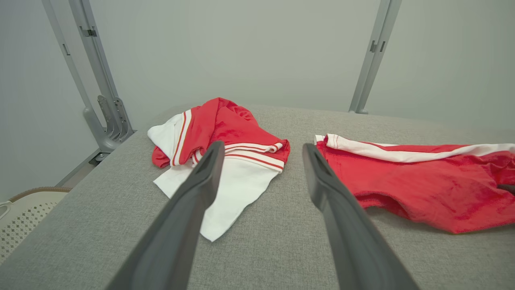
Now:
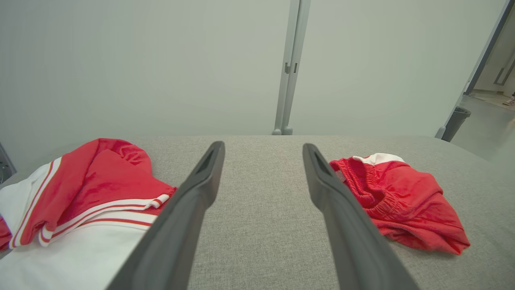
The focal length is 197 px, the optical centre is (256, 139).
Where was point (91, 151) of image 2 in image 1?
[215, 106]
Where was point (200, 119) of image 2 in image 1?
[277, 94]
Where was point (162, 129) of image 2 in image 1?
[243, 102]
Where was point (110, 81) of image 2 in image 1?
[207, 55]
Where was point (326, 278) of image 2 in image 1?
[425, 233]
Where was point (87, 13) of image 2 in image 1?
out of view
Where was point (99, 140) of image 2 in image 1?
[218, 99]
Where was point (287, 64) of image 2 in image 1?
[374, 42]
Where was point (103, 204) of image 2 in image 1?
[233, 144]
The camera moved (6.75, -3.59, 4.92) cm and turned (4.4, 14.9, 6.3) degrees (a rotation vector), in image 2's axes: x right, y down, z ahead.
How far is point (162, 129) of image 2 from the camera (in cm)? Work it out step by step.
Match in image 1: (243, 102)
Lens distortion: small
Without the rotation = (243, 102) rotated by (-4.4, -14.9, -6.3) degrees = (187, 121)
Disparity in x = 187 − 162 = 25 px
Pixels from centre = 187 − 256 = -69 px
Depth = (focal length × move right − pixels from centre × move ahead) / disparity = (197 × 6.75 − (-69) × 4.92) / 25 = (1329.75 − (-339.48)) / 25 = 1669.23 / 25 = 66.8 cm
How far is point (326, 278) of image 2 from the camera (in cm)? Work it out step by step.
Match in image 1: (425, 233)
Lens distortion: too large to triangulate
Estimated depth ≈ 19.3 cm
